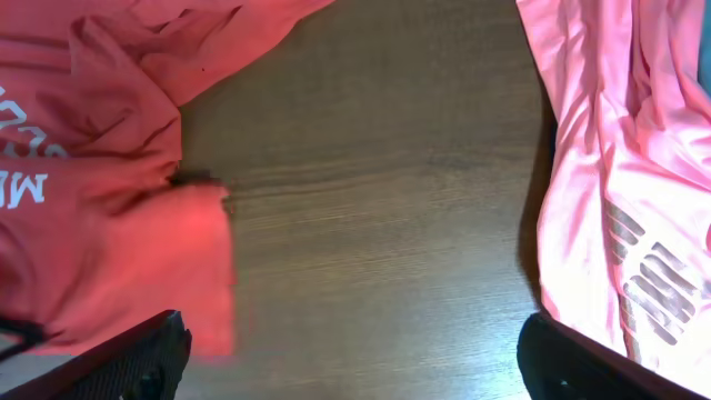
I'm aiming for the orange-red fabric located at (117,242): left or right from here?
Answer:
left
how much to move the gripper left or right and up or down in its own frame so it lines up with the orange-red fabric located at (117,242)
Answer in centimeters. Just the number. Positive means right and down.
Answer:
[-22.8, 11.1]
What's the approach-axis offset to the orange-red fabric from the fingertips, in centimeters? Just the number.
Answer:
22.2
